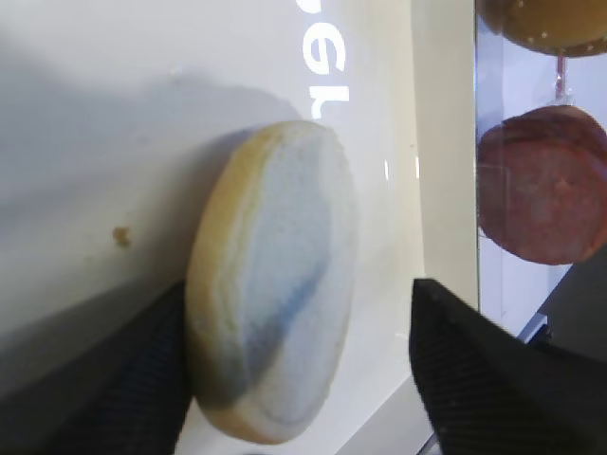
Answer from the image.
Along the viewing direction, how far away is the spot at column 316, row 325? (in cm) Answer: 13.3
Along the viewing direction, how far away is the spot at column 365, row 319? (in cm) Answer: 20.5
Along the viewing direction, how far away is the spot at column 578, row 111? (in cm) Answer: 22.7
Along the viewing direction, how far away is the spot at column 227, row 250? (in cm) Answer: 10.2
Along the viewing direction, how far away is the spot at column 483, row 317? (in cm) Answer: 9.5
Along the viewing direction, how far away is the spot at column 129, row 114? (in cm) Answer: 11.6
